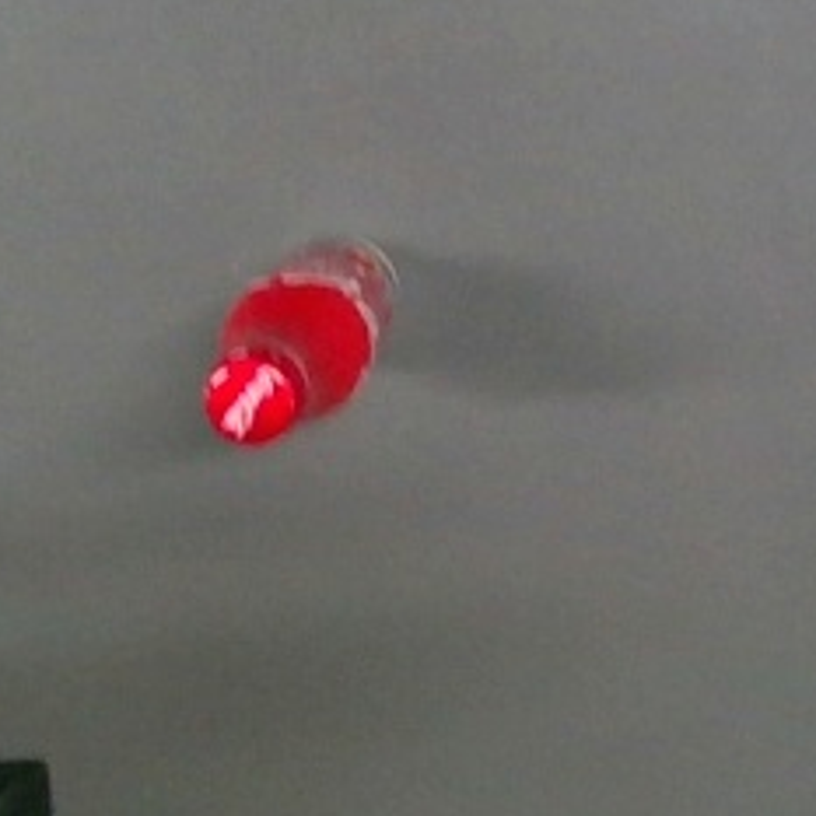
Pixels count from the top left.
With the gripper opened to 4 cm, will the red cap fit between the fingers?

Yes

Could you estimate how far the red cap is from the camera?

About 39.0 cm

